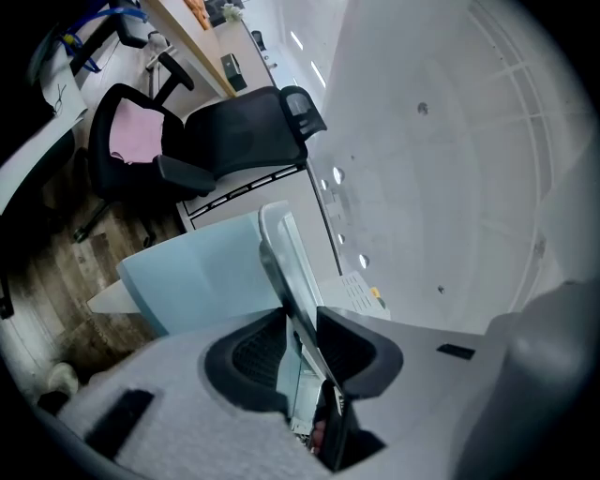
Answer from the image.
Between the point at 370,167 and the point at 263,122, what's closest to the camera?
=> the point at 263,122
Does the point at 396,157 lie farther from the camera than the point at 371,147? (yes/no)
=> no
Need to know the nearer one: the point at 411,142 or the point at 333,119.
=> the point at 411,142
depth from camera for the point at 192,177
=> around 0.3 m
I'd like to know the distance between the point at 192,177 and the point at 411,142.
=> around 3.8 m
How far is the point at 396,157 located from the point at 263,122?
=> around 3.7 m
